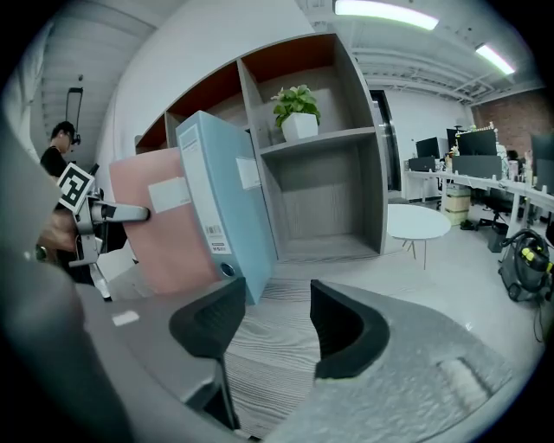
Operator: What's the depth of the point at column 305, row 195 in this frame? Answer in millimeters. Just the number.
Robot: 404
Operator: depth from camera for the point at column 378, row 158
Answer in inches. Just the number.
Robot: 8.3
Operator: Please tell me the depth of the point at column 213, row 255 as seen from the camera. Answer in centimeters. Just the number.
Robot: 20.2
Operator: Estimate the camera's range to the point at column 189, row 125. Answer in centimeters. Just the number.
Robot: 14.0
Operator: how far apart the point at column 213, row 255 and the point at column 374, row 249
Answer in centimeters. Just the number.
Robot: 36.5
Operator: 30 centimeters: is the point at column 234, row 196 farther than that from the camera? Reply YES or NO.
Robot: NO.
